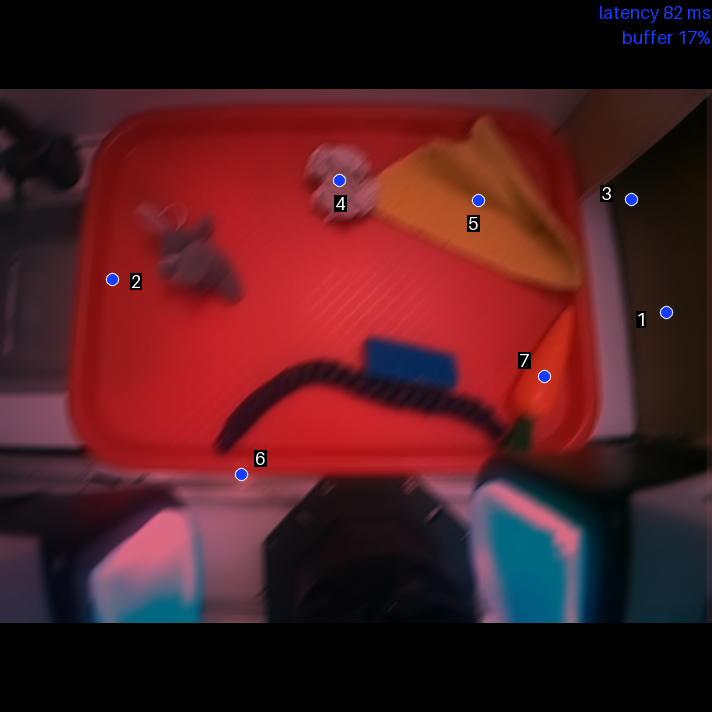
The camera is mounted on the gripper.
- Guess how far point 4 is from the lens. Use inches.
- 10.9 inches
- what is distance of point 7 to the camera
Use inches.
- 10.8 inches
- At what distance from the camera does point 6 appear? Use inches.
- 10.7 inches
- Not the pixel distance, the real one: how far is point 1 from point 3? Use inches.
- 4.0 inches
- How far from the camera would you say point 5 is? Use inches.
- 11.9 inches
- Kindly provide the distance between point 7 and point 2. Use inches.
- 13.9 inches
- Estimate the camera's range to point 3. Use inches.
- 11.4 inches
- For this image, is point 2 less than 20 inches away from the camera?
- yep
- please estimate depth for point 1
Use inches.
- 10.5 inches
